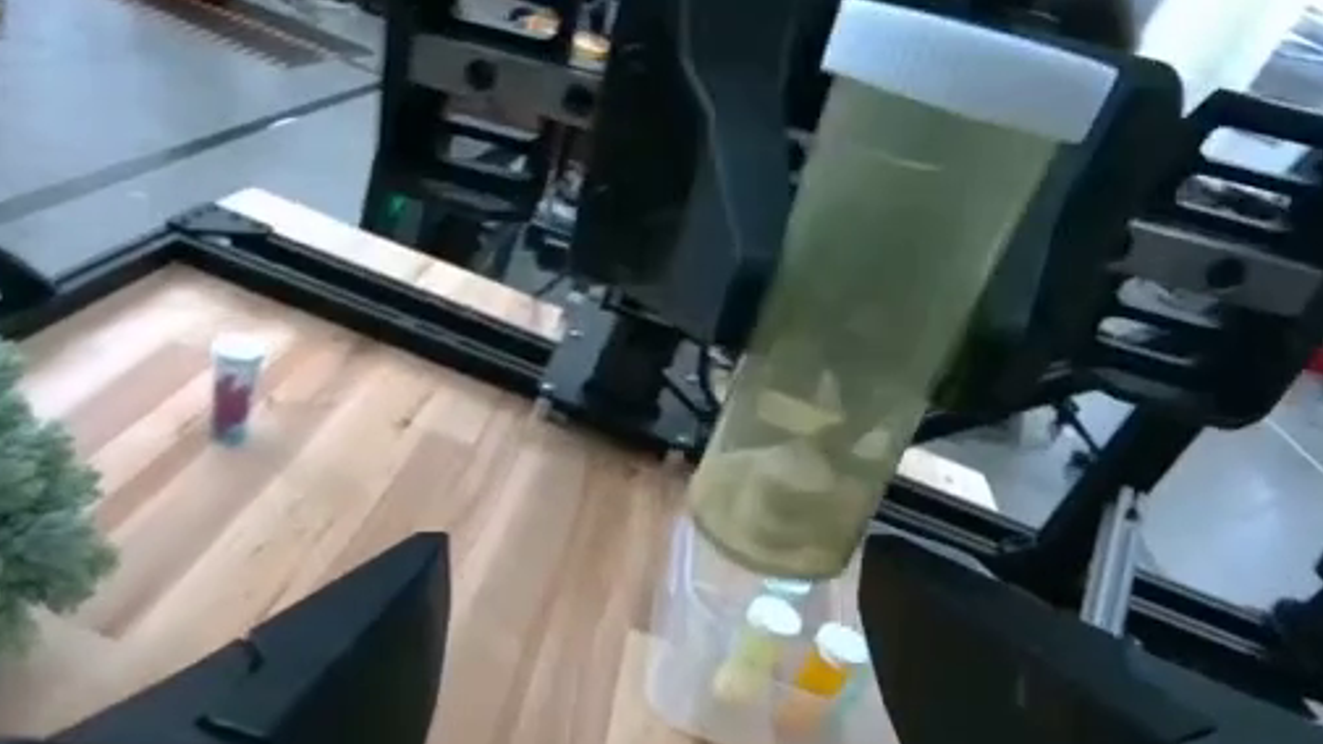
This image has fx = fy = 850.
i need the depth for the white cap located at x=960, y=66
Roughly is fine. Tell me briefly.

Depth: 8 centimetres.

